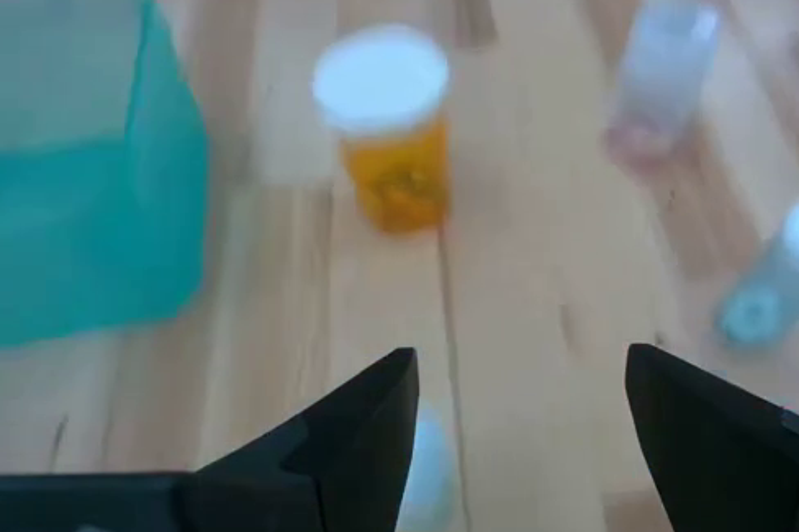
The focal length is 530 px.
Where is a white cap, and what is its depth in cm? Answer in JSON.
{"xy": [383, 69], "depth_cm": 18.2}
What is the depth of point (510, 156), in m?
0.249
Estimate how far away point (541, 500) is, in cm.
17.2
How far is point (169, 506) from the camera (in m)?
0.036
